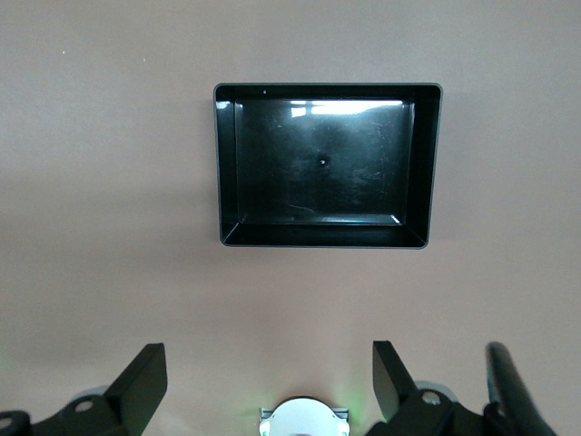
The spot at pixel (349, 218) sits 0.637 meters from the camera.
The spot at pixel (490, 168) is at a depth of 0.601 meters.
Seen from the camera, of the spot at pixel (181, 413) and the spot at pixel (391, 184) the further one is the spot at pixel (181, 413).
The z-distance from the camera to the spot at pixel (529, 124) is 0.580 meters.
The spot at pixel (531, 229) sits 0.621 meters from the camera.
From the lens, the spot at pixel (529, 96) is about 0.570 meters away.
